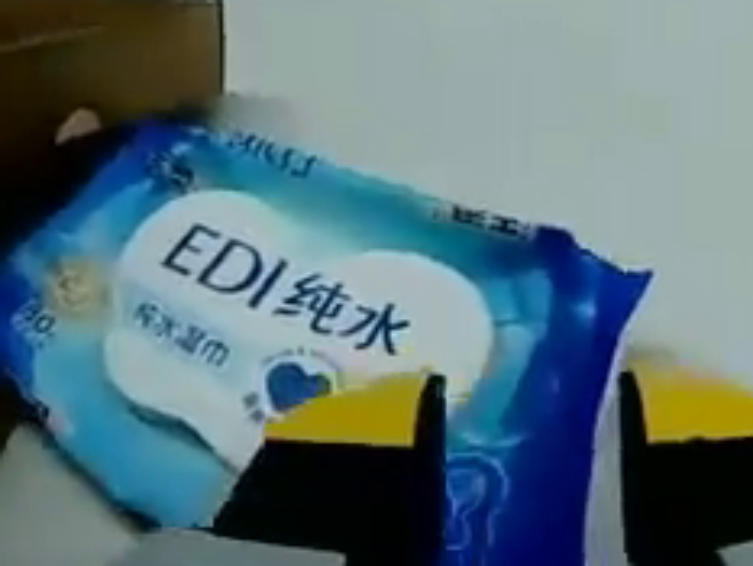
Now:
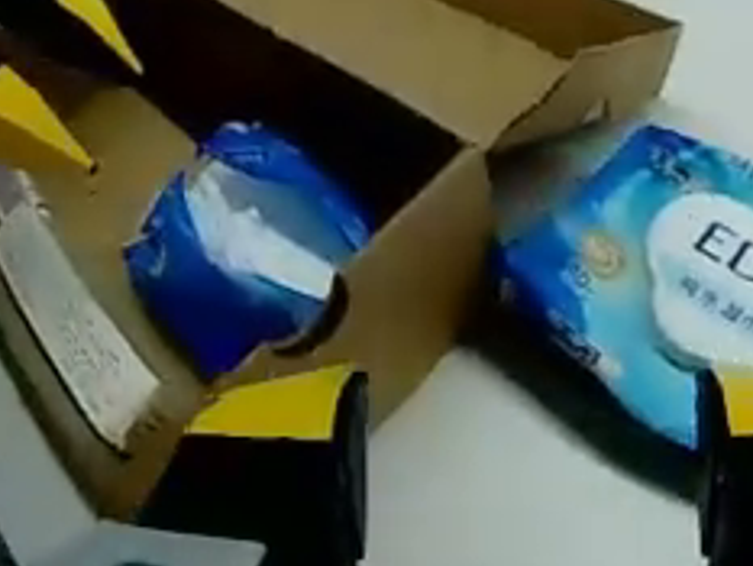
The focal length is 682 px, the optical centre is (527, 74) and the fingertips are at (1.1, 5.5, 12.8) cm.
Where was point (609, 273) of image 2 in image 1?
[81, 311]
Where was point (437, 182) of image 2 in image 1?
out of view
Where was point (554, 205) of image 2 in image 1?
[20, 243]
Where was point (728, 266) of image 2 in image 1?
[199, 280]
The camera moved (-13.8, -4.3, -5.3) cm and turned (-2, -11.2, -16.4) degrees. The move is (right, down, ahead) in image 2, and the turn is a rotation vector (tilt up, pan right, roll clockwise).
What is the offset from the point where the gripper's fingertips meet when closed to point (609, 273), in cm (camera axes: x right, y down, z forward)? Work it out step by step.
Same point in image 1: (81, 311)
Lens distortion: too large to triangulate
Estimated depth ≈ 23.0 cm
Right of the camera ≈ 2.8 cm
Down from the camera ≈ 6.9 cm
Offset = (right, down, depth) - fingertips = (2.8, 6.9, 23.0) - (1.1, 5.5, 12.8) = (1.7, 1.4, 10.2) cm
Would closing now pinch that exact spot? no
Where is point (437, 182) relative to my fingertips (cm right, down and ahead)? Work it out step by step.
Same point in image 1: out of view, so can't triangulate
Estimated depth ≈ 20.2 cm
Right of the camera = (x - centre x) × depth / focal length = (437 - 527) × 20.2 / 682 = -2.7 cm
Down from the camera = (y - centre y) × depth / focal length = (182 - 74) × 20.2 / 682 = 3.2 cm
Offset = (right, down, depth) - fingertips = (-2.7, 3.2, 20.2) - (1.1, 5.5, 12.8) = (-3.8, -2.3, 7.4) cm
Would closing now pinch that exact spot? no
